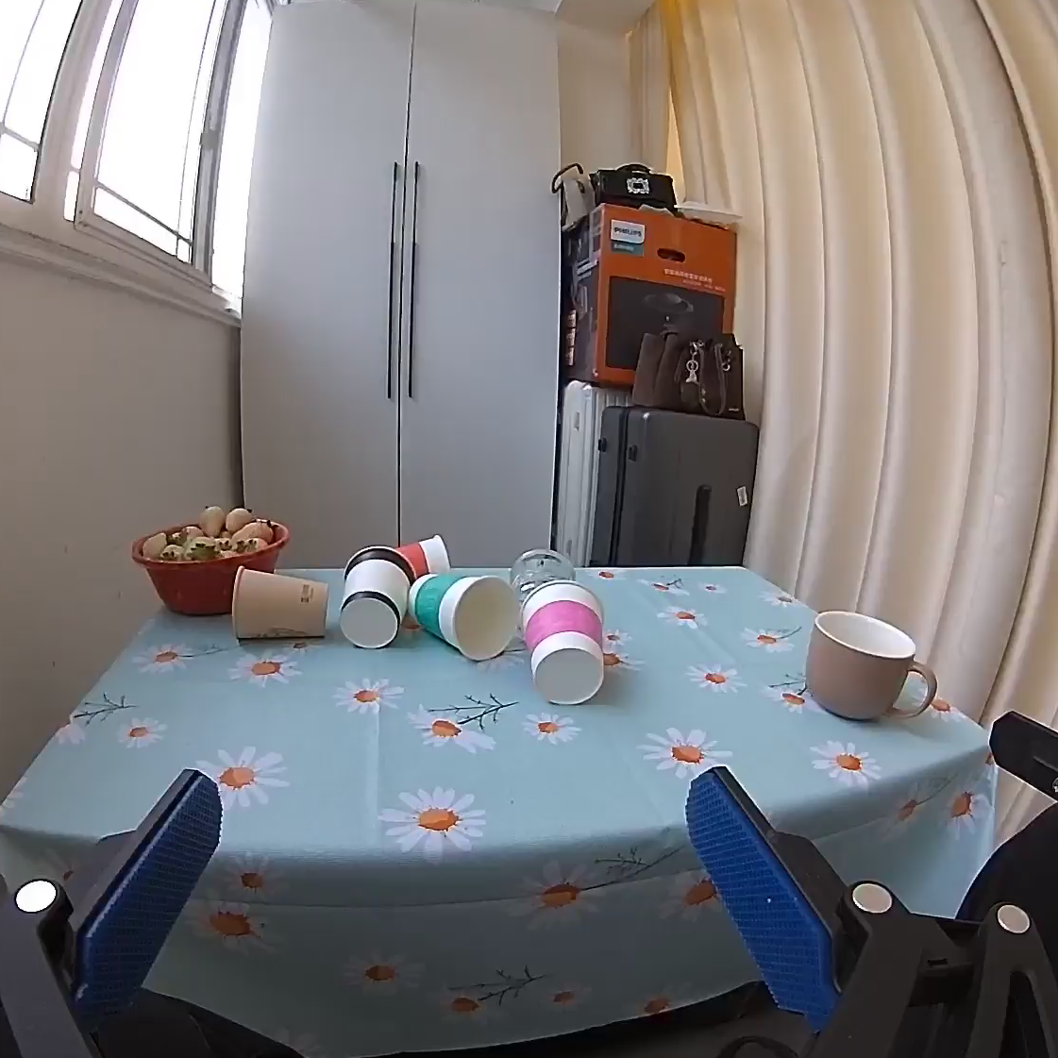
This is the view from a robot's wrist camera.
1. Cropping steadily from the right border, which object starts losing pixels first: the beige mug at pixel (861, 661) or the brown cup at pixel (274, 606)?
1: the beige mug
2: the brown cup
1
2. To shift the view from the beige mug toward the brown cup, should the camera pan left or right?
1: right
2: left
2
